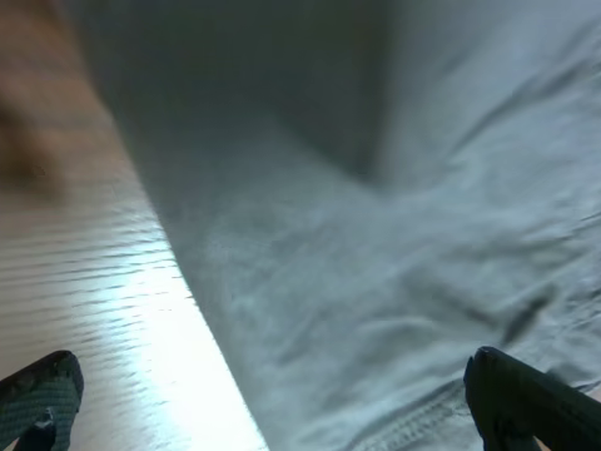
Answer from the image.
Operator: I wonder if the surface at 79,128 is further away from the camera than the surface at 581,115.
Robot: no
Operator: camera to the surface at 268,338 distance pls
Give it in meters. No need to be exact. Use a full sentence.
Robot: Along the camera's viewing axis, the surface at 268,338 is 0.17 metres out.
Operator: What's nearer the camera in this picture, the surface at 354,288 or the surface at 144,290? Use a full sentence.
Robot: Between the surface at 354,288 and the surface at 144,290, the lens is nearest to the surface at 144,290.
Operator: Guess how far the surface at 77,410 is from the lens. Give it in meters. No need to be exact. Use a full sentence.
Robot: The range from the camera to the surface at 77,410 is 0.09 metres.
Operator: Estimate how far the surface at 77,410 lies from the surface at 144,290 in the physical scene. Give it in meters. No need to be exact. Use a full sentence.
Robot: The distance of the surface at 144,290 from the surface at 77,410 is about 0.06 metres.
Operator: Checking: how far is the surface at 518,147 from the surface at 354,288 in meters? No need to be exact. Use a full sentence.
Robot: The estimated distance from the surface at 354,288 to the surface at 518,147 is 0.10 metres.
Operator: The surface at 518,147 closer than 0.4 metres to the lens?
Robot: yes
